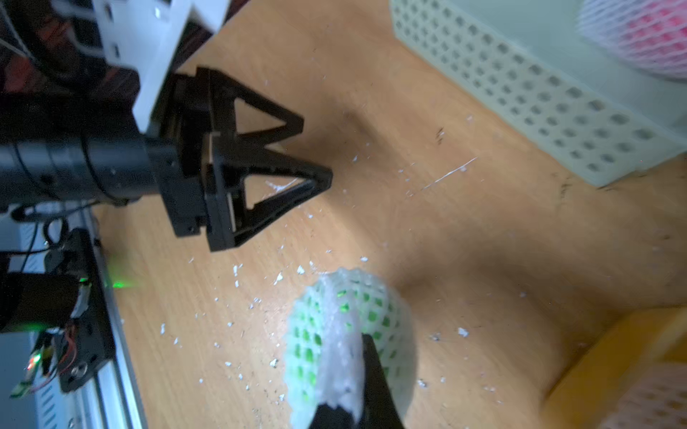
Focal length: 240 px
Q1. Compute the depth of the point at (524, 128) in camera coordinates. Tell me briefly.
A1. Somewhere near 227 millimeters.

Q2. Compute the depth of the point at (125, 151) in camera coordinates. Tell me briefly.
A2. Somewhere near 134 millimeters.

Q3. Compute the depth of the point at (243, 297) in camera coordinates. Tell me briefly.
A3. Somewhere near 269 millimeters.

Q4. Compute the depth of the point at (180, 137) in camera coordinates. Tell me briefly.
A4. Somewhere near 131 millimeters.

